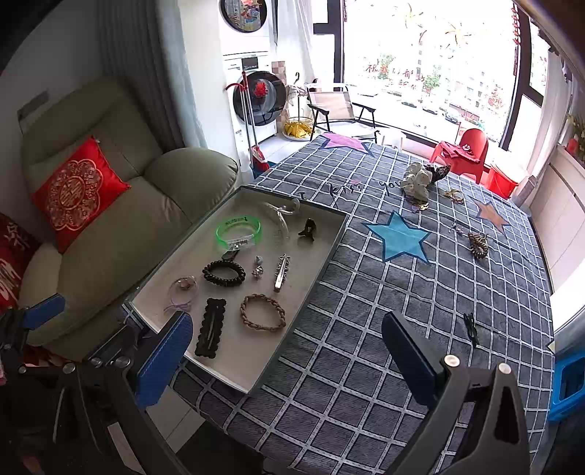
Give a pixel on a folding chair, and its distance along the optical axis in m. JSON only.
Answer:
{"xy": [336, 106], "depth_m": 1.534}

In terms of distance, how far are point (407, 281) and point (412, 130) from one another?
2.220 meters

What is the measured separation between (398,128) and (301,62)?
1.143 m

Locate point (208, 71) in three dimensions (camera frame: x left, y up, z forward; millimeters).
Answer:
(392, 906, 825)

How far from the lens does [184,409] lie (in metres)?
0.620

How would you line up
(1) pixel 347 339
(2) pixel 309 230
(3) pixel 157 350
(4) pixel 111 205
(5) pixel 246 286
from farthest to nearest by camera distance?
(4) pixel 111 205 → (2) pixel 309 230 → (5) pixel 246 286 → (1) pixel 347 339 → (3) pixel 157 350

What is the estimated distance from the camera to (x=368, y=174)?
49.5cm

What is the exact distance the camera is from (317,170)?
506mm

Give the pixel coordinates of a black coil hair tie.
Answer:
(224,273)

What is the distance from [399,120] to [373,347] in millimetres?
2326

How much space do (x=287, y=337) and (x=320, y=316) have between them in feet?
0.193

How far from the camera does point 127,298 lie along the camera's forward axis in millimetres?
294

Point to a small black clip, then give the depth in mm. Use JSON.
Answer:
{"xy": [471, 328], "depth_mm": 233}

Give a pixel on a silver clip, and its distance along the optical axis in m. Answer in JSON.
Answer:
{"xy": [282, 272], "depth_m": 0.305}

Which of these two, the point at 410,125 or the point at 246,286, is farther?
the point at 410,125

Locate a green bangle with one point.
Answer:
(238,231)

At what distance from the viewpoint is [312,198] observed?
17.07 inches

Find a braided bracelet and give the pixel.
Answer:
[262, 312]

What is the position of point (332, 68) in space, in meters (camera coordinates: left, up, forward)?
(-0.446, 1.763, 1.622)

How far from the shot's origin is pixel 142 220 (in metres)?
0.558

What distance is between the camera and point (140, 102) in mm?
768

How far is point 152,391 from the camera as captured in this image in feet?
0.208

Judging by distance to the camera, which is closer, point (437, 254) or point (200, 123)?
point (437, 254)
